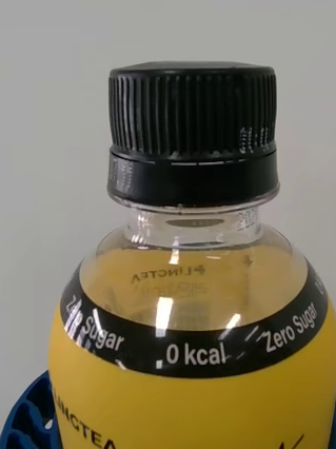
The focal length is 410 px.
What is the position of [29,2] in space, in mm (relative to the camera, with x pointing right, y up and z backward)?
(-82, 130, -243)

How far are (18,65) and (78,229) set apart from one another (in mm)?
107

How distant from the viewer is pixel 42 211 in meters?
0.283

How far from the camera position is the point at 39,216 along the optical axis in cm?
28.6

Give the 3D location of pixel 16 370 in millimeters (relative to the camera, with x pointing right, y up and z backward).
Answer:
(-126, -122, -354)

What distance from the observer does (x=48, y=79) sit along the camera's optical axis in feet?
0.829

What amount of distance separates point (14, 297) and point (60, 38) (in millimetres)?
191

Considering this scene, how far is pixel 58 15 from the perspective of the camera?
0.243 m

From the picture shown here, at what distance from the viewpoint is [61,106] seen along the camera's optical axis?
25.6cm

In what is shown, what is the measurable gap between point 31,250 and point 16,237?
0.014 m

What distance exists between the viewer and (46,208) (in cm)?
28.1

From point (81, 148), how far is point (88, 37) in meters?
0.066

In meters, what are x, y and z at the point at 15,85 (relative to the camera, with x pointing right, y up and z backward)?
(-0.094, 0.085, -0.257)

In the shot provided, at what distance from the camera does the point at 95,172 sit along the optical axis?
0.868 ft

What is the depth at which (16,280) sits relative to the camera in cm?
31.6

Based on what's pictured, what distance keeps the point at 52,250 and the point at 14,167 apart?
2.41 inches

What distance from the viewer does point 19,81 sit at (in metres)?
0.256

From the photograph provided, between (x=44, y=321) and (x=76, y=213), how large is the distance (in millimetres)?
99
